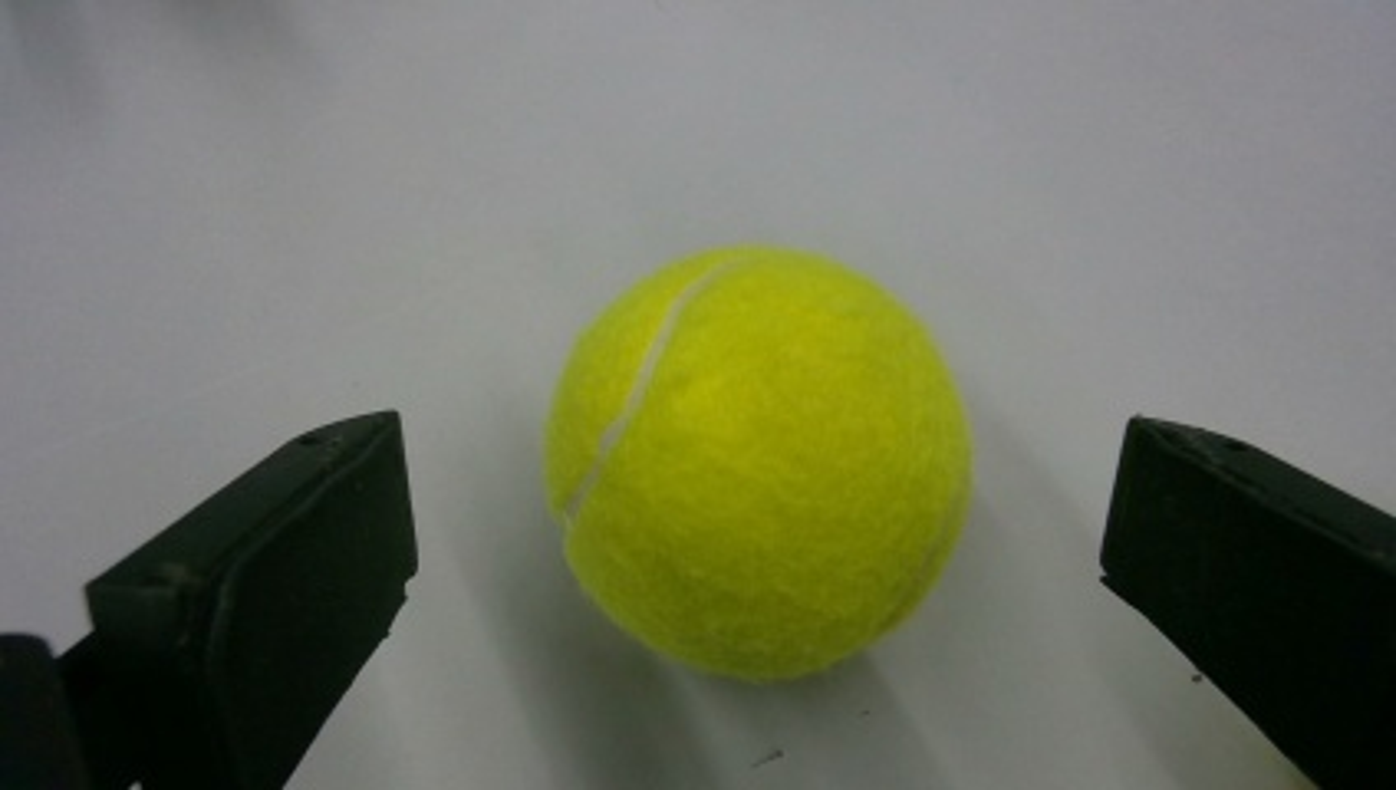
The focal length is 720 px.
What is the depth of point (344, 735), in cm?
12.5
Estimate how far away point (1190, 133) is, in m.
0.198
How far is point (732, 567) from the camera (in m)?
0.086
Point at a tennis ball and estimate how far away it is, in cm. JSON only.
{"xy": [758, 439], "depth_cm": 8.3}
